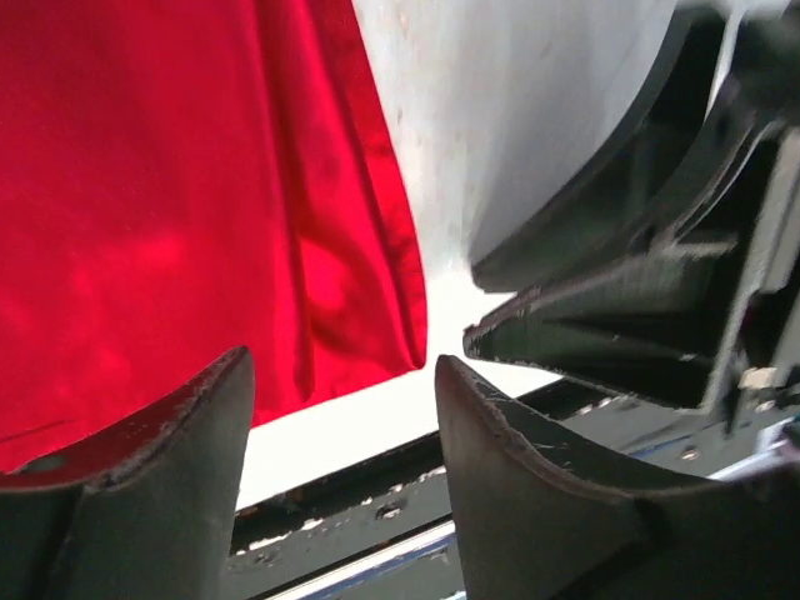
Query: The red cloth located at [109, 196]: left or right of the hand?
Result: left
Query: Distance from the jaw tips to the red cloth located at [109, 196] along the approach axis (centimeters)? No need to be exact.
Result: 6 cm
